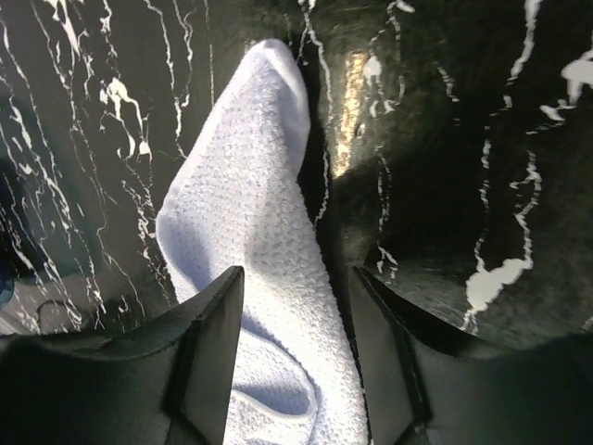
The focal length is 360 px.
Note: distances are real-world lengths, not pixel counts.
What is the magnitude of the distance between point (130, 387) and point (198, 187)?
0.118m

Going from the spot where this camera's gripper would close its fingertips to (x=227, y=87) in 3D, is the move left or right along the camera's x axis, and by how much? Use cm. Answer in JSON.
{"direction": "left", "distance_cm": 2.6}

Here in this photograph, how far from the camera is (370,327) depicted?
0.106m

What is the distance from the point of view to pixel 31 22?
192 mm

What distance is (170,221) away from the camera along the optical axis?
0.175 metres

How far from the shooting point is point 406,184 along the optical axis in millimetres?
128

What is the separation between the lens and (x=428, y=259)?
137 millimetres

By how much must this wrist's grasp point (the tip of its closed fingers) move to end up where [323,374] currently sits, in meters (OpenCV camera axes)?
(0.014, 0.054, 0.031)

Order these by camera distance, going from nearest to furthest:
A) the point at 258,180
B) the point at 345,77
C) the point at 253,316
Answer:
1. the point at 345,77
2. the point at 258,180
3. the point at 253,316

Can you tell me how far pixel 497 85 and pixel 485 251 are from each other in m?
0.054

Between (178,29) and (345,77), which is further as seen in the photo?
(178,29)

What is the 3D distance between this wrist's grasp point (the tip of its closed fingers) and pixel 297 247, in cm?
1.1

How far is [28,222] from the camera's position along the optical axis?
325mm

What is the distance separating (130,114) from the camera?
0.610 ft

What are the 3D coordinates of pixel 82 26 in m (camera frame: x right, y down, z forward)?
(-0.106, -0.097, 0.174)

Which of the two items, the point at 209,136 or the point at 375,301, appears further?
the point at 209,136

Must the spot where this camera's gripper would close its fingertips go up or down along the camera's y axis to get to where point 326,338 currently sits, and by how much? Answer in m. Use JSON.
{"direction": "down", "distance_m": 0.033}

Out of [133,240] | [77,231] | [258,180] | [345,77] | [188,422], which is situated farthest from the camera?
[77,231]

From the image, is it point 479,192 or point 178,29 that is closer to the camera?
point 479,192

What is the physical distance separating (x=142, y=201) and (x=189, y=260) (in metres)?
0.062

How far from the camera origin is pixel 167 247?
181mm

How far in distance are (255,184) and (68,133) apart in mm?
155

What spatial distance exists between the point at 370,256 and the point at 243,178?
6.1 centimetres

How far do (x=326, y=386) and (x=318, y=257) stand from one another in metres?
0.073

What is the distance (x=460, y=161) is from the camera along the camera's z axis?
0.115 meters

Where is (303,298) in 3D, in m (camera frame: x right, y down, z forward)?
(0.001, 0.032, 0.161)

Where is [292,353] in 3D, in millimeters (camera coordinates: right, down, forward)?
(-4, 64, 183)
